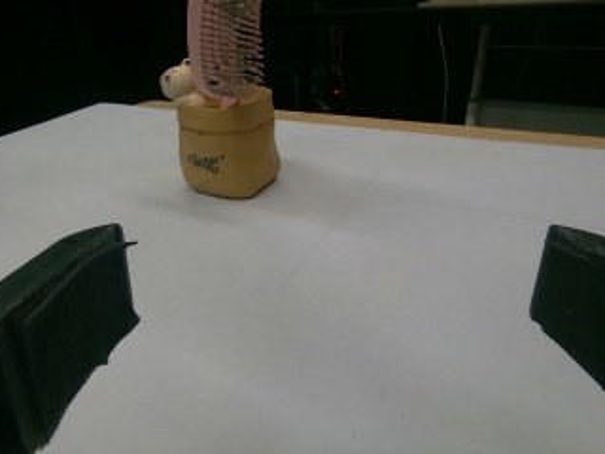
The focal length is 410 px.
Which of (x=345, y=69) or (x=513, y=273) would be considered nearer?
(x=513, y=273)

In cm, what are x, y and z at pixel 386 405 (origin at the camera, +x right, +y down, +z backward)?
(3.5, 7.4, -17.0)

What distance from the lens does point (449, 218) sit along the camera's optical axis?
0.956 feet

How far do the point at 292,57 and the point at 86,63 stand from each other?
782 mm

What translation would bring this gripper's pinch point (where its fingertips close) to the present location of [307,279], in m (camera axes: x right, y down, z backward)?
(-0.004, 0.024, -0.131)

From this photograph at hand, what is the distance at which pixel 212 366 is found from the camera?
7.57 inches

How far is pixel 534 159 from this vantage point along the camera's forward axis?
0.365 meters

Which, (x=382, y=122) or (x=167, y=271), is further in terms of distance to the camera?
(x=382, y=122)

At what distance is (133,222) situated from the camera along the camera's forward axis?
317 millimetres

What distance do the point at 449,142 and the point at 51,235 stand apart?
366mm

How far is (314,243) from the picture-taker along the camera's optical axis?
27.6cm

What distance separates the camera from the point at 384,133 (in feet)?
1.477

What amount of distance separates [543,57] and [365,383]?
1663 mm

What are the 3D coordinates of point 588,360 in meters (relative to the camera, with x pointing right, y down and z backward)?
(0.055, 0.026, -0.080)

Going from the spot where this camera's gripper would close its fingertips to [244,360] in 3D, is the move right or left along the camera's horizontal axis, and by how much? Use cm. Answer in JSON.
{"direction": "left", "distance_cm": 3.4}

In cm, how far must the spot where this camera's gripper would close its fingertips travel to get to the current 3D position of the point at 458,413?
10.2

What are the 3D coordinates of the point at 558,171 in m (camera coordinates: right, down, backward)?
(0.212, -0.046, -0.342)

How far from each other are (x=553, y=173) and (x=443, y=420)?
0.263m

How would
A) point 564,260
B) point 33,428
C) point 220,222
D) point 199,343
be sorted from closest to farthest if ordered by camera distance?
point 33,428 → point 564,260 → point 199,343 → point 220,222

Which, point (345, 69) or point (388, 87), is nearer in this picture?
point (388, 87)

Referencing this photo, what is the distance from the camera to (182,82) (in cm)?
30.5

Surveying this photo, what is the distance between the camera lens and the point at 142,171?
0.402 metres

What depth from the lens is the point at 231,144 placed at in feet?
1.018

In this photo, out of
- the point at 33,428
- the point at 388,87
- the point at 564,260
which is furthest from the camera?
the point at 388,87

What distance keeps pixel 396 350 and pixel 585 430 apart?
0.249ft

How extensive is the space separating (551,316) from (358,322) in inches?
5.11

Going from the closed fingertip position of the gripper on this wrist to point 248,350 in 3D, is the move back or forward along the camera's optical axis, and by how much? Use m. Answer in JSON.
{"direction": "forward", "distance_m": 0.087}
